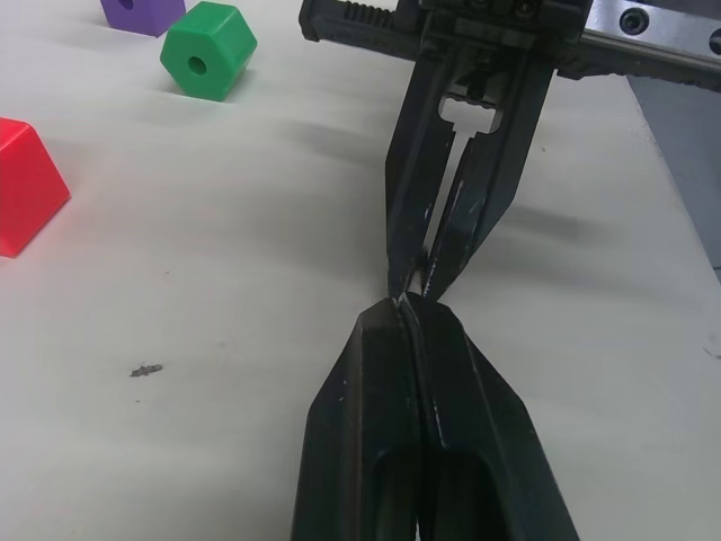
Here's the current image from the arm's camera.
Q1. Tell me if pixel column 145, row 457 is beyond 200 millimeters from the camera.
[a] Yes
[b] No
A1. b

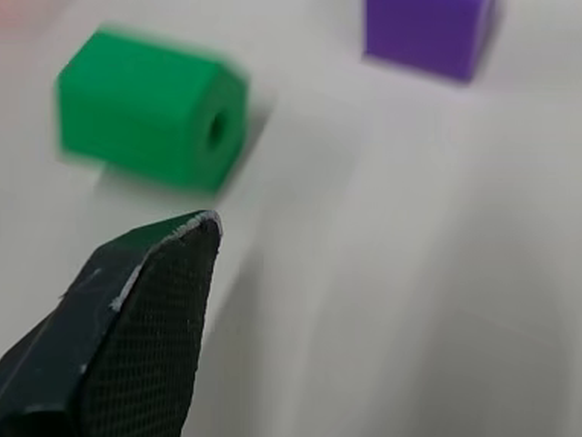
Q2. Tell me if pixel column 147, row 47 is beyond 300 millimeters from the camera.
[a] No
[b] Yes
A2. a

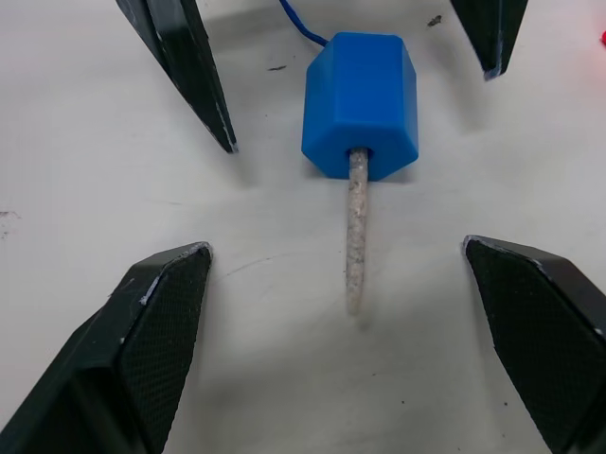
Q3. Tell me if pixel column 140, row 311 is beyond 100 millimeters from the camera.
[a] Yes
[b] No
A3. b

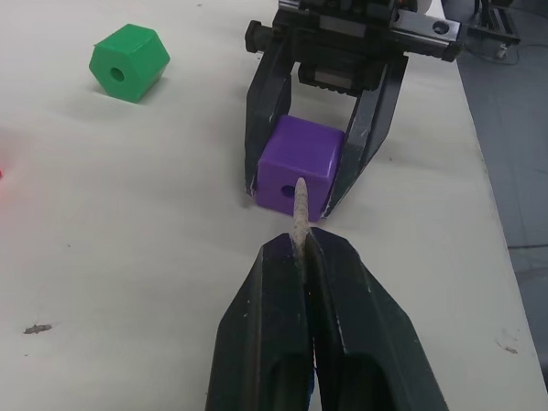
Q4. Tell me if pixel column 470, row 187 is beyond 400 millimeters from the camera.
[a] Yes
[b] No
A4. b

